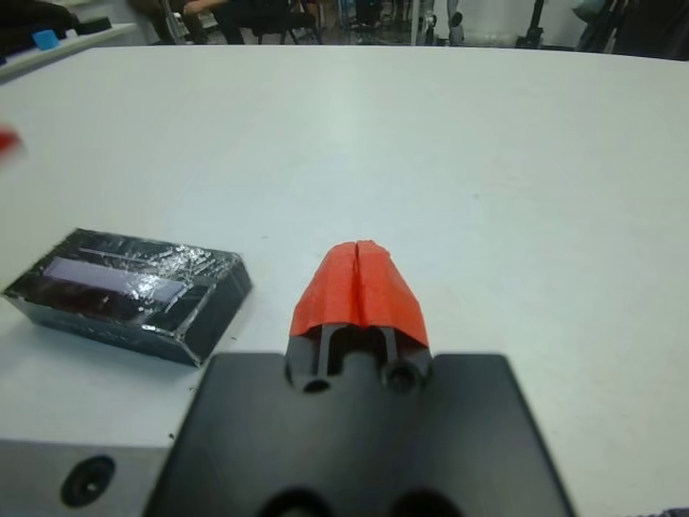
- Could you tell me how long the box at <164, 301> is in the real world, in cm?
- Roughly 11.5 centimeters at its longest.
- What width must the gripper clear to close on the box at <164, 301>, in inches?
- I'd estimate 2.4 inches.
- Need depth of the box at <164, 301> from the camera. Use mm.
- The camera is 152 millimeters from the box at <164, 301>.
